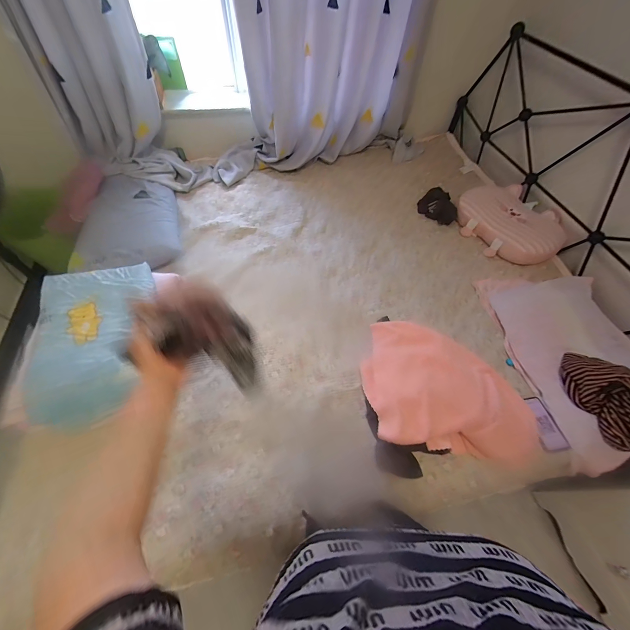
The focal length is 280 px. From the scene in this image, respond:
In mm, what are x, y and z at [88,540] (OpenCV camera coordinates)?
(-195, 194, 243)

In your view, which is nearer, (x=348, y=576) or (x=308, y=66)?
(x=348, y=576)

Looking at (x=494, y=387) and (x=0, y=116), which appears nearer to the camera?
(x=494, y=387)

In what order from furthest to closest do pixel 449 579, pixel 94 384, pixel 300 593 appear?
pixel 94 384 > pixel 449 579 > pixel 300 593

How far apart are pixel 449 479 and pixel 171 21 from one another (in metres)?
2.004

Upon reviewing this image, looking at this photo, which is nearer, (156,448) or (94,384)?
(156,448)

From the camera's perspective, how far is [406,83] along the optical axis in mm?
1298

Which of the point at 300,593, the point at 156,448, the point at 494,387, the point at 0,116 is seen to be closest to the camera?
the point at 300,593

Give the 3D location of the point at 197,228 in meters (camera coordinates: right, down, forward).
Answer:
(-0.500, -0.368, 1.195)

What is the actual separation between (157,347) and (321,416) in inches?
23.28

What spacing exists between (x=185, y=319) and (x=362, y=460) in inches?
25.61

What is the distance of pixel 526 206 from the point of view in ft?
4.019

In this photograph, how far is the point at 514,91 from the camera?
3.985 feet

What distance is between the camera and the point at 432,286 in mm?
1150

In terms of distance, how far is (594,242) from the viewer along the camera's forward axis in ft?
3.271

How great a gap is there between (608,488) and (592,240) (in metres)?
0.802

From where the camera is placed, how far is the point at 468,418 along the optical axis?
2.760ft

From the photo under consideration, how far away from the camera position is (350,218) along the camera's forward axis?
4.349 ft

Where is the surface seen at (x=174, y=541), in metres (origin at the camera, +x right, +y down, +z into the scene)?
(-0.337, 0.543, 0.675)

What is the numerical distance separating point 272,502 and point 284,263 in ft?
2.750

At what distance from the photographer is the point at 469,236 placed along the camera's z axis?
1.274 meters

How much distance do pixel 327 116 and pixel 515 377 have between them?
4.502 feet

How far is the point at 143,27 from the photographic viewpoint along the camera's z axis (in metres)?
1.175
